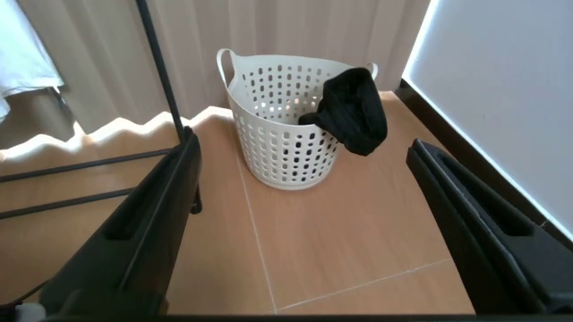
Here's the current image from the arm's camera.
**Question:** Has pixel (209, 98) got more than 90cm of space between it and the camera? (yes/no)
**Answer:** yes

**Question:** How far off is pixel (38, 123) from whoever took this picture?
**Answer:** 106.5cm or so.

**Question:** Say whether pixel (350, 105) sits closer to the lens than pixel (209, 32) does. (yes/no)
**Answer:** yes

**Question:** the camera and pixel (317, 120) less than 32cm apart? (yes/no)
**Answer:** no

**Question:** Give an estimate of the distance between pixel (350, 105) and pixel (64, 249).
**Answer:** About 90.9cm.

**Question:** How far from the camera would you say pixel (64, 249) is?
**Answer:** 82.2cm or so.

